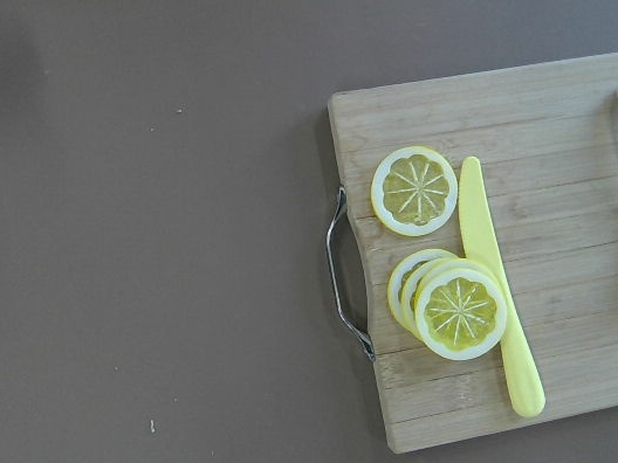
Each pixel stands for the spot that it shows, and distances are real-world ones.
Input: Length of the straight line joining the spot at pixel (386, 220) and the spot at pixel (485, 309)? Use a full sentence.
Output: The vector from the spot at pixel (386, 220) to the spot at pixel (485, 309) has a length of 8 centimetres.
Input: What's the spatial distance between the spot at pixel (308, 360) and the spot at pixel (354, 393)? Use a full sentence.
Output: The distance separating the spot at pixel (308, 360) and the spot at pixel (354, 393) is roughly 4 centimetres.
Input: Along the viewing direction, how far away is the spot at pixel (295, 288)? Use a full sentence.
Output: In this image, the depth of the spot at pixel (295, 288) is roughly 37 centimetres.
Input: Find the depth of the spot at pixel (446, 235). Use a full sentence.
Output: Measured from the camera, the spot at pixel (446, 235) is 36 centimetres away.
